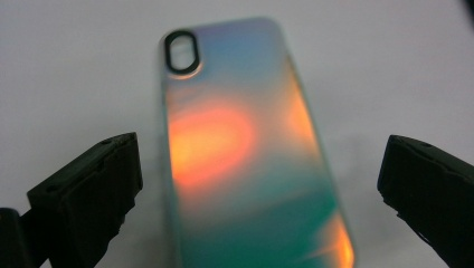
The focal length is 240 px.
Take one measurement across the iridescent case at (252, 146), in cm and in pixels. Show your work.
Real span ≈ 8.3 cm
Edge pixels: (160, 153), (320, 141)
Span in the image = √((320 − 160)² + (153 − 141)²) = 160 px
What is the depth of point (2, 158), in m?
0.12
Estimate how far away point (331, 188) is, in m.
0.12
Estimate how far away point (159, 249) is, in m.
0.11
